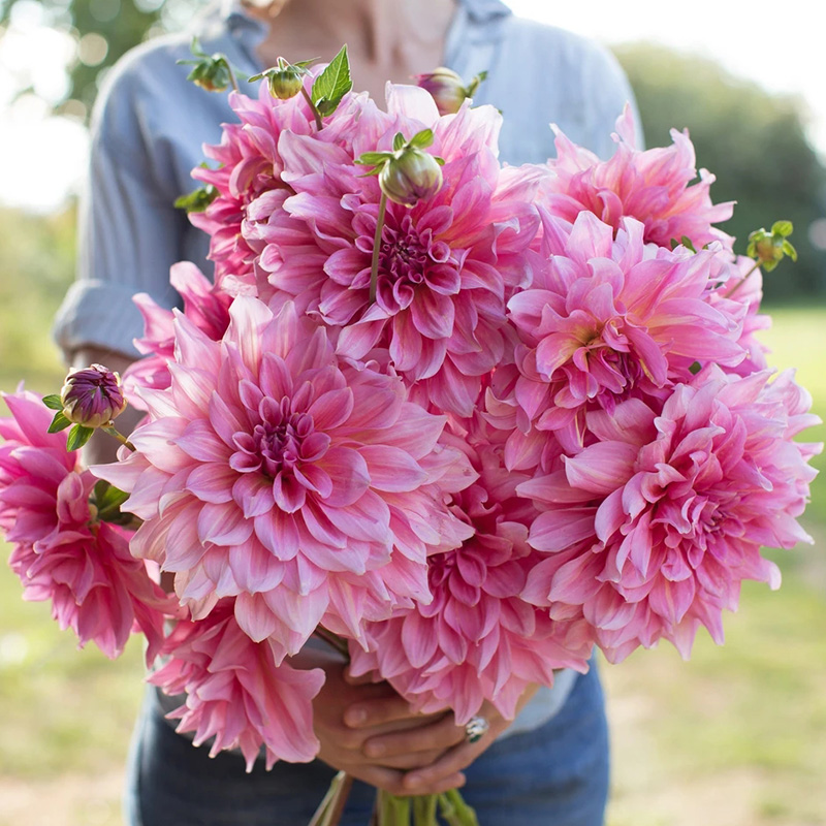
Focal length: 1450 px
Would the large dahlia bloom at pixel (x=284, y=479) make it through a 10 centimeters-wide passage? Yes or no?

No

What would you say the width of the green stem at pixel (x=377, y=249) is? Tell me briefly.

Something like 0.4 centimeters.

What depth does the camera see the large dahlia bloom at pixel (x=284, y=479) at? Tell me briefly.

Its depth is about 92.3 centimeters.

